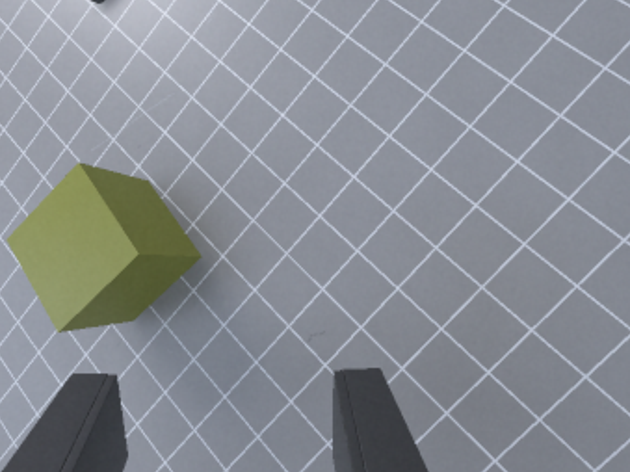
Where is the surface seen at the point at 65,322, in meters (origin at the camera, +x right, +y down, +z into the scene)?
(-0.068, 0.024, 0.138)

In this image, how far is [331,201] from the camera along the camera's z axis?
15.3 cm

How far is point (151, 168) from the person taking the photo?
17.2 centimetres

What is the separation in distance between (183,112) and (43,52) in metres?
0.07

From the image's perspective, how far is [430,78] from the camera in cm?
14.7

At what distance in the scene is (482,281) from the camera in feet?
0.46

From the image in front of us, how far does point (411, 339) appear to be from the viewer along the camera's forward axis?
5.69 inches

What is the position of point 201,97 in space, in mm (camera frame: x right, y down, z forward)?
(-38, -46, 168)

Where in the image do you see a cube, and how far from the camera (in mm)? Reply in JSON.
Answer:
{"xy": [101, 248], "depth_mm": 136}

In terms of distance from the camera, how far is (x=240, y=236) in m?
0.16

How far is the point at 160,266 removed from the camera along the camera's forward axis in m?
0.15

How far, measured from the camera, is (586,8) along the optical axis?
13.7 cm
